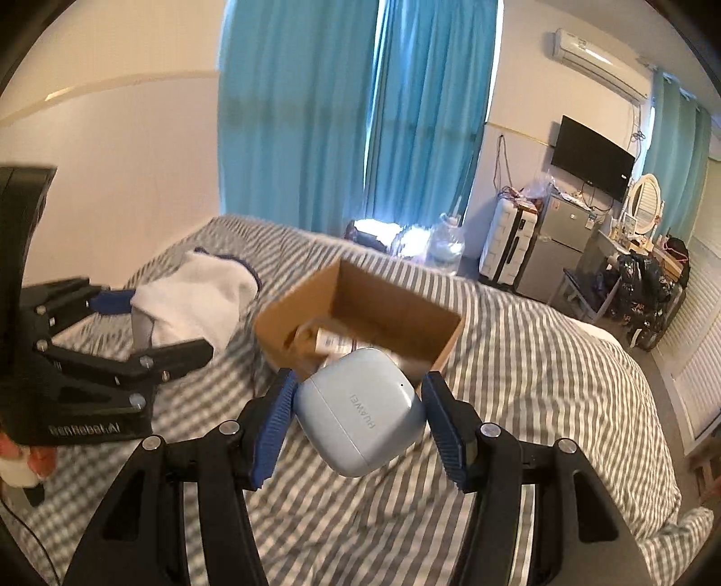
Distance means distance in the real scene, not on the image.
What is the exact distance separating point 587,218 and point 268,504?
2.18 m

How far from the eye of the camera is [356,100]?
1669 millimetres

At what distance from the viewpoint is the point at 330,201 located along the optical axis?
1849 millimetres

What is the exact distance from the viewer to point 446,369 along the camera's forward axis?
416mm

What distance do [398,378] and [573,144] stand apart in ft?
7.70

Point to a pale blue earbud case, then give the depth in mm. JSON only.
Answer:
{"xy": [361, 413], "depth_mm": 103}

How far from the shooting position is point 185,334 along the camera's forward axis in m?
0.14

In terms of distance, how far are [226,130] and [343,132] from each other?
1.06 meters

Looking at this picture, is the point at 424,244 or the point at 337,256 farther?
the point at 424,244

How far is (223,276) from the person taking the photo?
0.16 m

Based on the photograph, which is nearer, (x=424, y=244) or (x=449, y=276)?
(x=449, y=276)

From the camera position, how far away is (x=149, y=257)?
0.66 m

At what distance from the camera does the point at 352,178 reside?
2069mm

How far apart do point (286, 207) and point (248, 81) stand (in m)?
0.75

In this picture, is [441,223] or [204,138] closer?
[204,138]

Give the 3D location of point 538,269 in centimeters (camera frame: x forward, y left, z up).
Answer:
(169.9, -128.0, 23.6)

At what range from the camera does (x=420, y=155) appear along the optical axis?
2.03m

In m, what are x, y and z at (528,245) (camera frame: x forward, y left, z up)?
(1.657, -1.174, 0.396)
